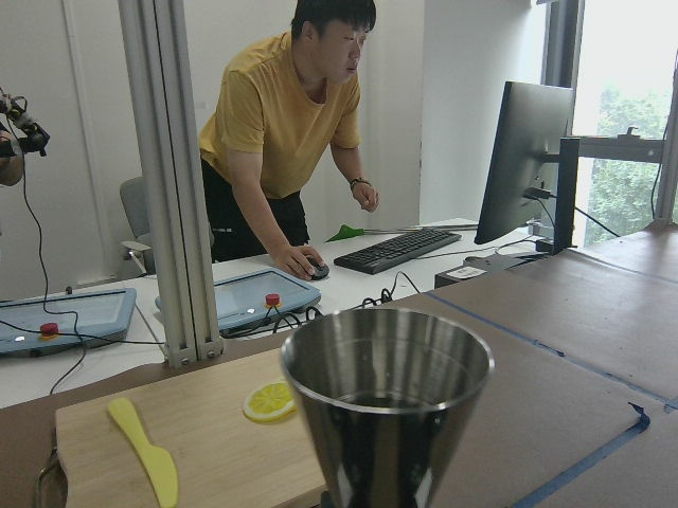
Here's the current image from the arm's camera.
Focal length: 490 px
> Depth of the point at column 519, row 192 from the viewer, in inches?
42.7 inches
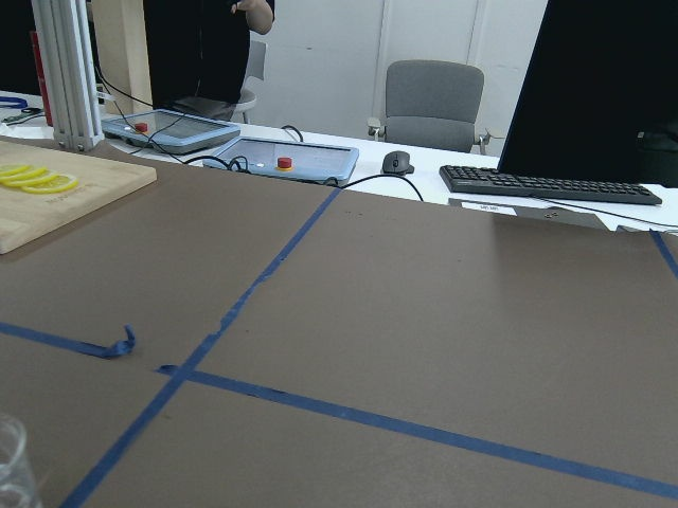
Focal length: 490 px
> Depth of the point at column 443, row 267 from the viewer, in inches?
19.5 inches
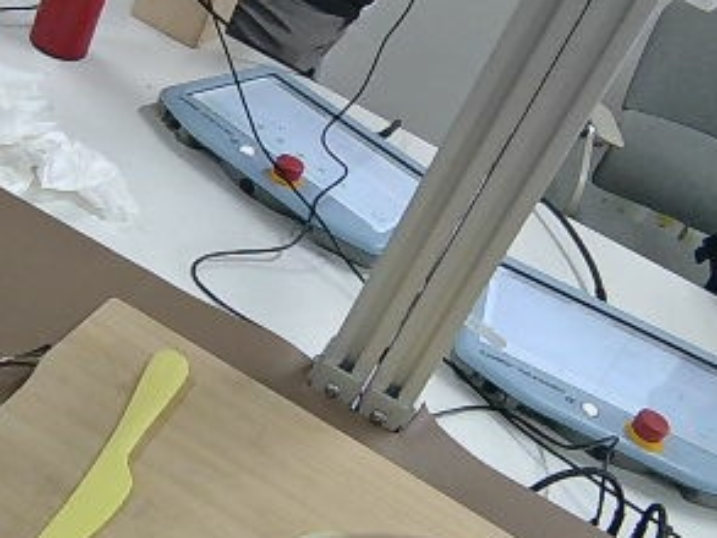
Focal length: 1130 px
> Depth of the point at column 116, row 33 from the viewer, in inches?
49.9 inches
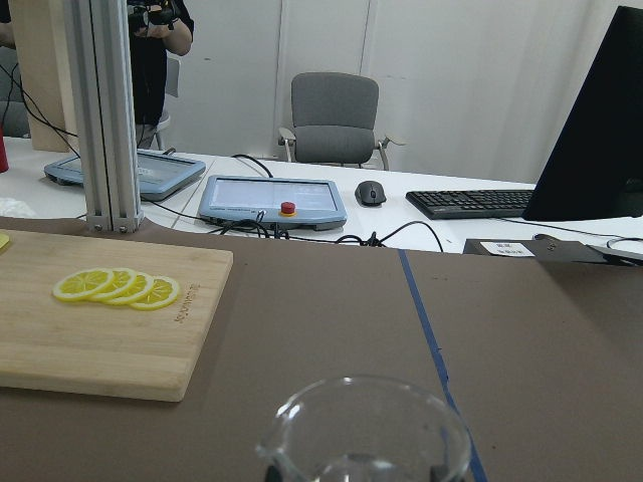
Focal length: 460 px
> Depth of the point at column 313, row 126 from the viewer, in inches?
88.6 inches
